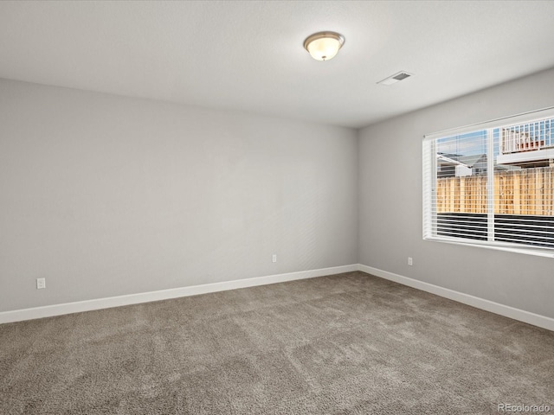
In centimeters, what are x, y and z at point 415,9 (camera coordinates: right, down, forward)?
(94, -135, 209)

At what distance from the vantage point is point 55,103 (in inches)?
135

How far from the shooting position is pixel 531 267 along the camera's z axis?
3.15m

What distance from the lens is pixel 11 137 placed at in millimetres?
3242

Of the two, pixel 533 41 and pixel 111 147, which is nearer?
pixel 533 41

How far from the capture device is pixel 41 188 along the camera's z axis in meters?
3.38

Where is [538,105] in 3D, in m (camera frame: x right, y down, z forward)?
(2.63, -1.03, 3.08)

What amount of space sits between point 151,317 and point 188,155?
6.79 ft

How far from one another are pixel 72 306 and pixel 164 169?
1895mm

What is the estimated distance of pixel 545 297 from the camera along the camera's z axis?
304cm

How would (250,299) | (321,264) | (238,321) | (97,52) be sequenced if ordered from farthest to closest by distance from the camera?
(321,264) > (250,299) > (238,321) > (97,52)

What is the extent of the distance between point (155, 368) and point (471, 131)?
4.22 meters

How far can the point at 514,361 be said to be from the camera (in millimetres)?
2396

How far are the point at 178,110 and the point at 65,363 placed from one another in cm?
303

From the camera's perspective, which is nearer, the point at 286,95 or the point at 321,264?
the point at 286,95

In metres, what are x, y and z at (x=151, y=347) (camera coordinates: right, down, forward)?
(-1.09, 1.22, 2.67)

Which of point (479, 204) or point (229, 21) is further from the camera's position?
point (479, 204)

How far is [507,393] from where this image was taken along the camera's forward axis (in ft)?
6.59

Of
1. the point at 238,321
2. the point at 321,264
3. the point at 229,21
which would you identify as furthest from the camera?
the point at 321,264

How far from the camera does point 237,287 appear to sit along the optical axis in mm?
4426

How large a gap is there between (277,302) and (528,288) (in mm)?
2702

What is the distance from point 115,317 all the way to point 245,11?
3219mm

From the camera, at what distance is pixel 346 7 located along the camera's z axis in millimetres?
2061
